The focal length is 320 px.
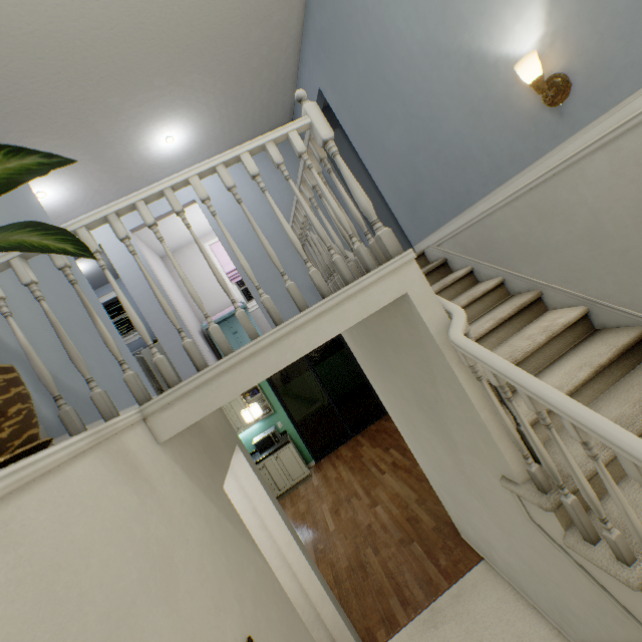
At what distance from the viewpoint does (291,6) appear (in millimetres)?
2920

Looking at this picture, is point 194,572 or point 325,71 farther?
point 325,71

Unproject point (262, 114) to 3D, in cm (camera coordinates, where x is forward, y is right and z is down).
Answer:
(404, -74, -259)

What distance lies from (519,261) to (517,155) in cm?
75

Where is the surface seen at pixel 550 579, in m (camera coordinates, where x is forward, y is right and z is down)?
(1.83, 1.31, 1.47)

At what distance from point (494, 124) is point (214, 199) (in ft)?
11.0

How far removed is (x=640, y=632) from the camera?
1307 millimetres

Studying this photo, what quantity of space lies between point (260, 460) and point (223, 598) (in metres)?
5.31

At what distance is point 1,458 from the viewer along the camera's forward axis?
70cm

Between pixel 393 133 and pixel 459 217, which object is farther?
pixel 393 133

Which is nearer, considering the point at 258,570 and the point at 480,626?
the point at 258,570

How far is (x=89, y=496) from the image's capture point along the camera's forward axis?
0.81 m

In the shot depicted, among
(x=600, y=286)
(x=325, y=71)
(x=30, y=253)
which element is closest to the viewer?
(x=30, y=253)

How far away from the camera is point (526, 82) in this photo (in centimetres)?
165

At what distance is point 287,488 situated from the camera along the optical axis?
20.2 feet

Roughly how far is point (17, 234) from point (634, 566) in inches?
96.5

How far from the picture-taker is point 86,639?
0.60 metres

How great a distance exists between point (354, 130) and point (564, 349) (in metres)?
2.80

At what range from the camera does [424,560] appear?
10.5 ft

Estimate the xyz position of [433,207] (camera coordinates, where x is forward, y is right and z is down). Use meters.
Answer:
(2.90, 1.02, -1.03)

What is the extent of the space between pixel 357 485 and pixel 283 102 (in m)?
5.59

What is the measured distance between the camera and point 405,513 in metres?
3.96

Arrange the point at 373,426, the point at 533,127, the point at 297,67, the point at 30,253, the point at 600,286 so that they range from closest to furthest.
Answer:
the point at 30,253, the point at 533,127, the point at 600,286, the point at 297,67, the point at 373,426
